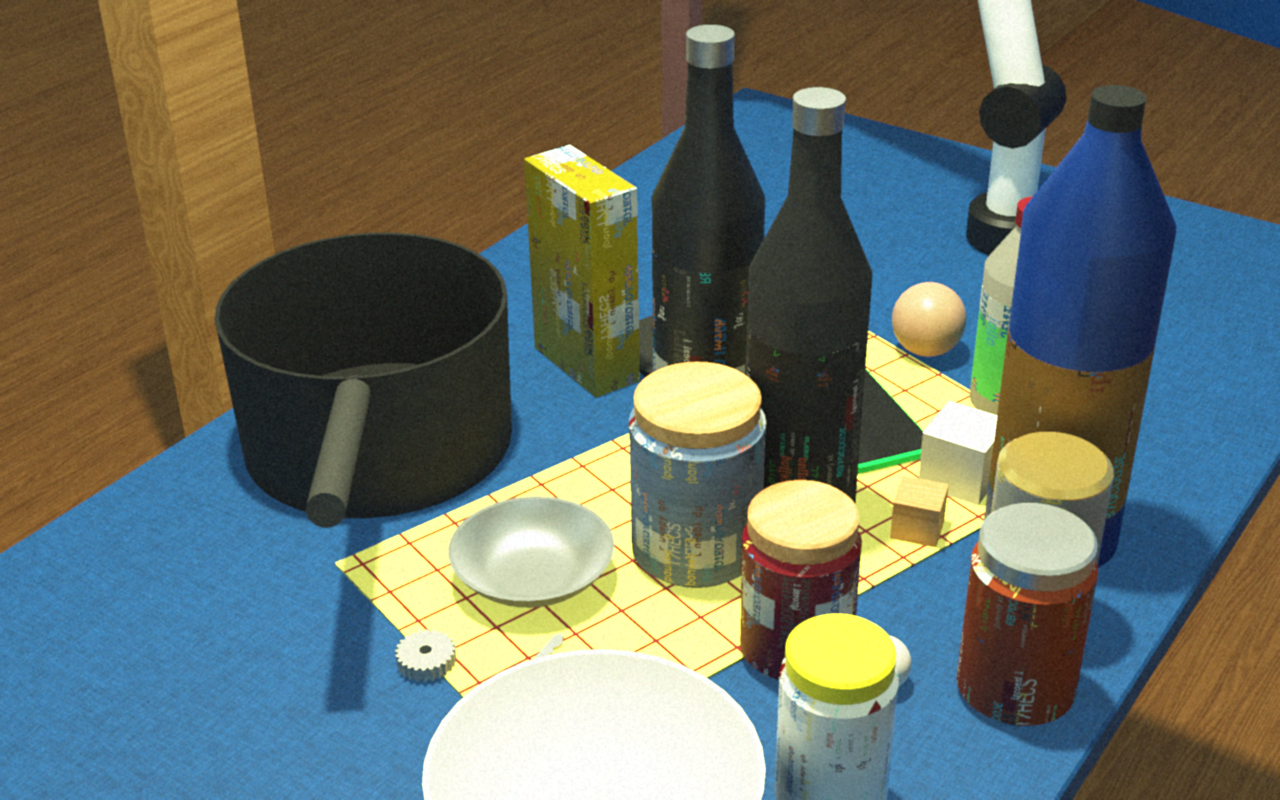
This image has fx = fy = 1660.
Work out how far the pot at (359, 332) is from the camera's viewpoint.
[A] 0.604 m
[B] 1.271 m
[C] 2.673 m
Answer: [B] 1.271 m
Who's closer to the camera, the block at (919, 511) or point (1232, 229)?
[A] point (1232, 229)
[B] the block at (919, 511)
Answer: [B] the block at (919, 511)
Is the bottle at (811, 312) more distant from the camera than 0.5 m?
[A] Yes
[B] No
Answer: [A] Yes
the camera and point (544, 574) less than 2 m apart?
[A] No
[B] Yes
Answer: [B] Yes
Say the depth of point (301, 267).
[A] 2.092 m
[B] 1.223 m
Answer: [B] 1.223 m
